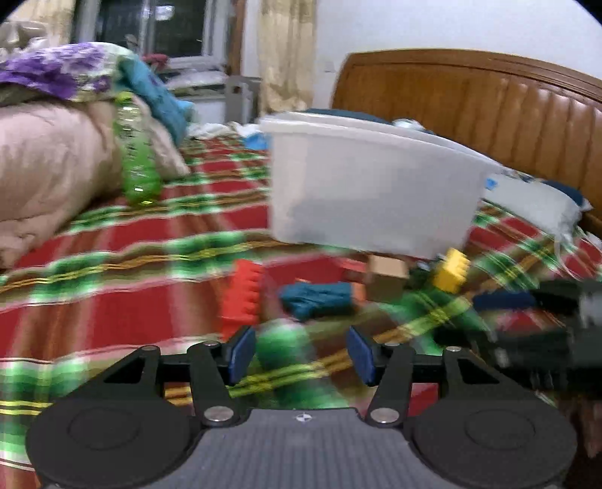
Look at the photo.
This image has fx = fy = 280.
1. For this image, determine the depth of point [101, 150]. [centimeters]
It's about 36.3 centimeters away.
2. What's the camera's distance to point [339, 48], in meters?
Its depth is about 1.511 meters.
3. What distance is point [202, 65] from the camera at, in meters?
Somewhere near 1.918 meters.
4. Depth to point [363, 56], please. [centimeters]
Somewhere near 129.7 centimeters.
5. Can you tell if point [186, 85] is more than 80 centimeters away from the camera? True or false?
True.
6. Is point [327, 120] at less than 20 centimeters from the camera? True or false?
False.
